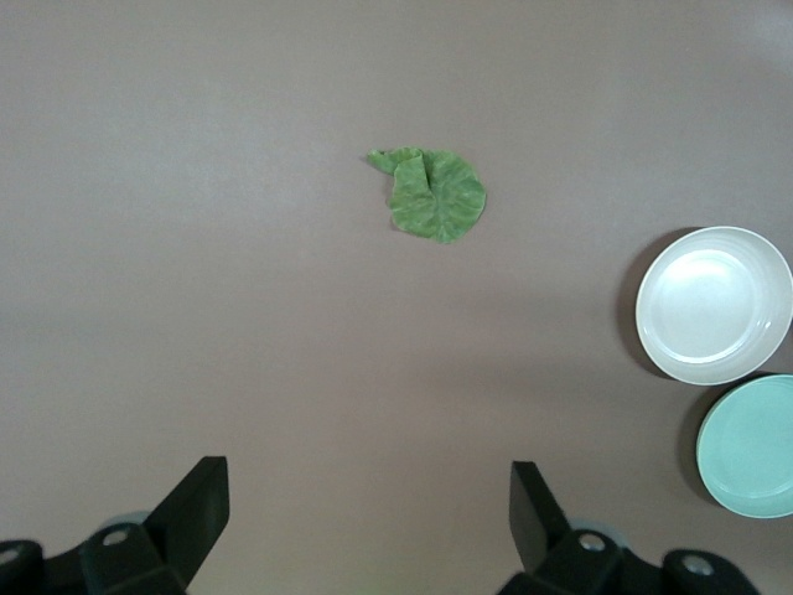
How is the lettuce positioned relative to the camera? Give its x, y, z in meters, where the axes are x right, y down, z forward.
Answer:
(0.033, -0.125, 0.573)
